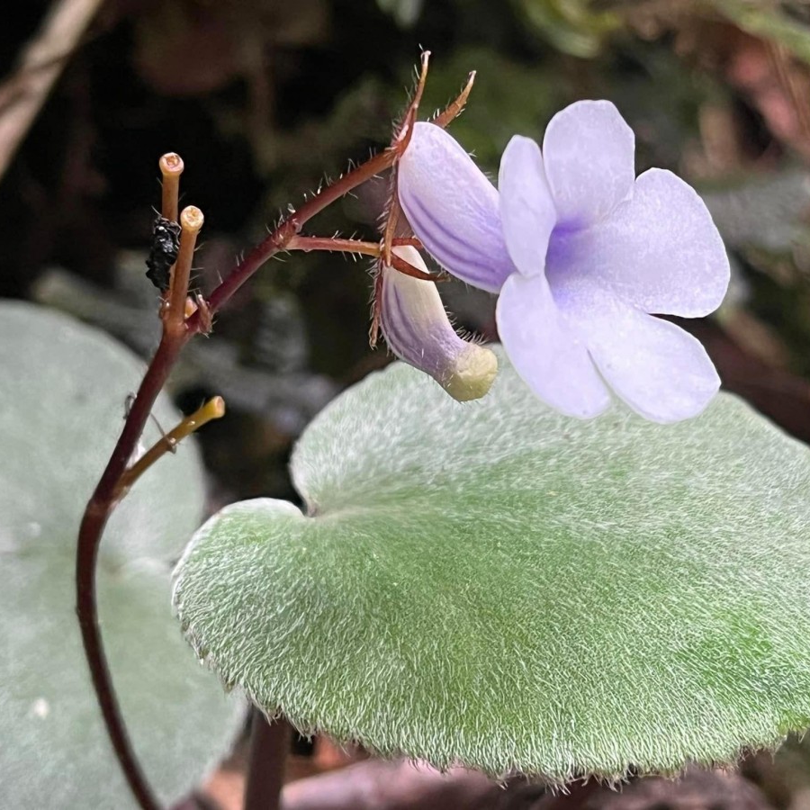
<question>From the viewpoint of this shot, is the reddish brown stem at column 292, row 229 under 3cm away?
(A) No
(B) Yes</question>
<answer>A</answer>
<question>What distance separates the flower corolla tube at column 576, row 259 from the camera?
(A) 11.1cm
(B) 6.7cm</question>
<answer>B</answer>
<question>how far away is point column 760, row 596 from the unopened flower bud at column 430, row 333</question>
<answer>2.1cm</answer>
